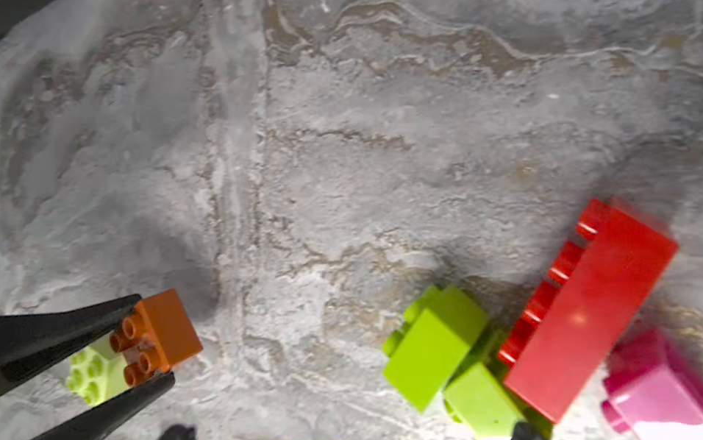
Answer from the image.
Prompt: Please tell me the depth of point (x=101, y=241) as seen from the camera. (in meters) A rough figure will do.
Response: Approx. 0.30 meters.

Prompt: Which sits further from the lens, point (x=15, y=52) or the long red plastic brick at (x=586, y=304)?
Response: Point (x=15, y=52).

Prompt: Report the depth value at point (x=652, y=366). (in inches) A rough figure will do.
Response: Approx. 6 inches.

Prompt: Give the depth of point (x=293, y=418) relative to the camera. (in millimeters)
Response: Approx. 249 millimeters.

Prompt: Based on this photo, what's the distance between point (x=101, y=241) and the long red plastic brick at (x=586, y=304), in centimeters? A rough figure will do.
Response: Approx. 27 centimeters.

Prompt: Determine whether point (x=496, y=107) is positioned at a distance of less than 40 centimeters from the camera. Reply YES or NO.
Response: YES.

